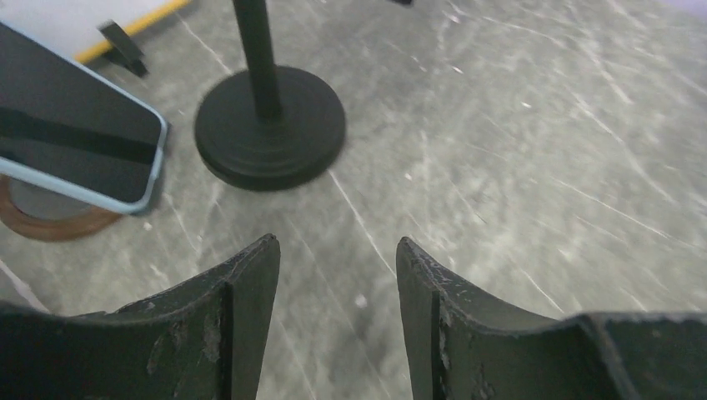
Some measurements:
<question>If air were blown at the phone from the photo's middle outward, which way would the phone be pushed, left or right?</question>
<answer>left</answer>
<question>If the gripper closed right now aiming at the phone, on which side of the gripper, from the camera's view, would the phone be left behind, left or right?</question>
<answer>left</answer>
